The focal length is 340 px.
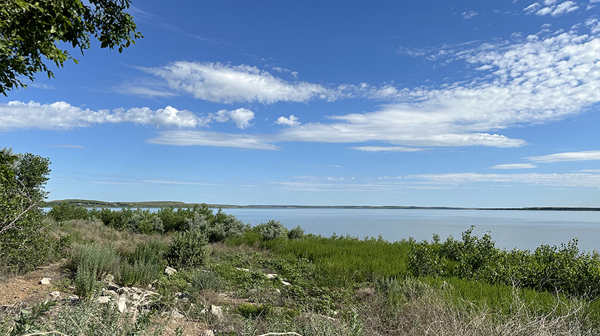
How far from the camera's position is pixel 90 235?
1137 cm

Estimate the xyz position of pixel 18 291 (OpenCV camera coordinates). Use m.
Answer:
(-4.95, 2.16, 6.14)

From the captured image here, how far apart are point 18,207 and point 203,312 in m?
5.02

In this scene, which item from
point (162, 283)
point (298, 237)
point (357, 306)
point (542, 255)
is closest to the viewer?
point (357, 306)

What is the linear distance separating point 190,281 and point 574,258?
901cm

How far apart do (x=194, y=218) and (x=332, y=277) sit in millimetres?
9947

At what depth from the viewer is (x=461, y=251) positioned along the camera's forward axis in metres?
9.61

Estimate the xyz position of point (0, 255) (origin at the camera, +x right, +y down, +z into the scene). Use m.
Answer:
(-5.84, 1.71, 6.83)

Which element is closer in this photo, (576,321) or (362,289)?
(576,321)

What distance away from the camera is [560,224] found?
45.3m

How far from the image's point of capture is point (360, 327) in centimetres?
240

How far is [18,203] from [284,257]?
7.50 meters

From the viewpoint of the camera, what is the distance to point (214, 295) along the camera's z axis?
645cm

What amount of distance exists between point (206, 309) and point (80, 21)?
167 inches

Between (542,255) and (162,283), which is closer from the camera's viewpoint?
(162,283)

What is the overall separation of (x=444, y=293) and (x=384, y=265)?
4121 mm

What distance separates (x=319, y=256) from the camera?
39.2ft

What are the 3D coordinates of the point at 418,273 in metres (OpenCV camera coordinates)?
(2.98, 2.67, 8.62)

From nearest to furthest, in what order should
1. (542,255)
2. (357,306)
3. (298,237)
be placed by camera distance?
(357,306)
(542,255)
(298,237)

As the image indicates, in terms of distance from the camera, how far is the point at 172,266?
9.05 m

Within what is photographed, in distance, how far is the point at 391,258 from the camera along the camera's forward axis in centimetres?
1110

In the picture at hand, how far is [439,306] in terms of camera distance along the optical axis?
414cm
